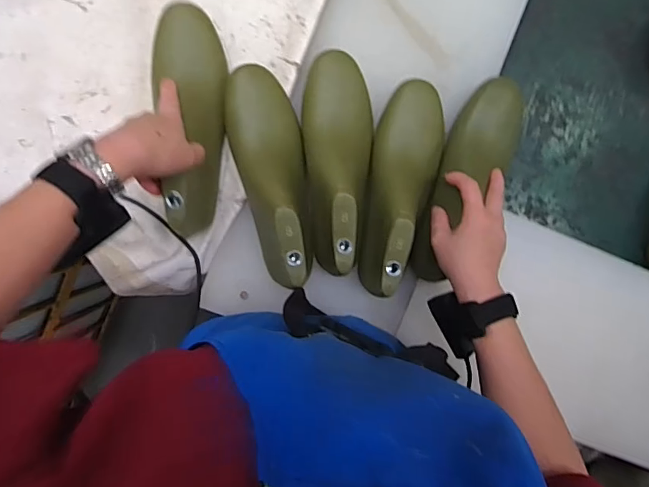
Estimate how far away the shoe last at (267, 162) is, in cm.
53.1
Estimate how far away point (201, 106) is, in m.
0.493
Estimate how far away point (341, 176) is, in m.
0.506
